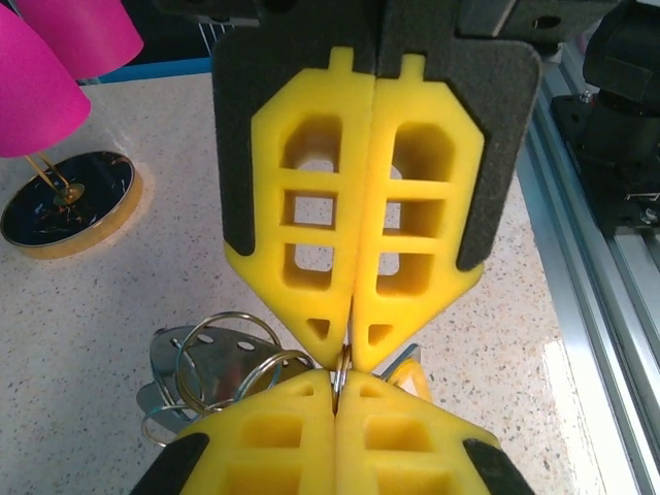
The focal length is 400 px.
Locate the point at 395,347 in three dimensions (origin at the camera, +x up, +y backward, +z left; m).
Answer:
(-0.021, -0.085, -0.014)

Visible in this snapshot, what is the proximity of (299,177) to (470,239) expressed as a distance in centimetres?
3.3

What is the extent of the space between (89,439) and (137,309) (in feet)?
0.364

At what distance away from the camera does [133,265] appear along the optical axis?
0.402 m

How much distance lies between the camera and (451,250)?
0.246 ft

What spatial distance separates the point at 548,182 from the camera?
0.393 meters

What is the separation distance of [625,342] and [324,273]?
0.992 feet

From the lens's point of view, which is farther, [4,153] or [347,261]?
[4,153]

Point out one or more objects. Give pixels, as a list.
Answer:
- keyring (229, 345)

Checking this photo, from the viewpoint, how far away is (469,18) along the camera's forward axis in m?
0.059

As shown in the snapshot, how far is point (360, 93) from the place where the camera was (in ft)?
0.208

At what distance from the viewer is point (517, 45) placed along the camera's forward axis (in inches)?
2.37

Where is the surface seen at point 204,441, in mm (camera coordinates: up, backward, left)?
(-31, -62, 20)

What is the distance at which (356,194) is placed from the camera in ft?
0.231

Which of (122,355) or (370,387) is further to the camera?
(122,355)

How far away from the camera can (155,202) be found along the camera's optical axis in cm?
45.7

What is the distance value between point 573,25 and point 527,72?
0.137 ft

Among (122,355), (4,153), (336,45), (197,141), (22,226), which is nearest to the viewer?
(336,45)
